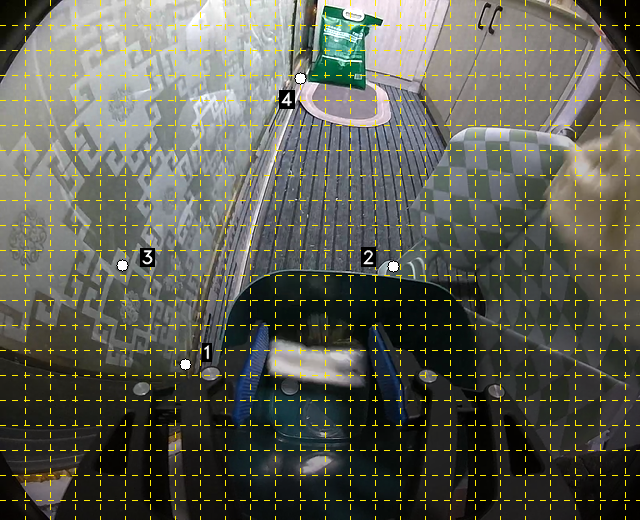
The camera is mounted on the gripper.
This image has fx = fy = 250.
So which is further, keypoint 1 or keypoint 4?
keypoint 4
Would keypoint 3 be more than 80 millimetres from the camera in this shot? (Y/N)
Y.
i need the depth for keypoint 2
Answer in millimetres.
469
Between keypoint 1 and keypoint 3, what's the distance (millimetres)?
177
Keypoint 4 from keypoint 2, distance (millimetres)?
837
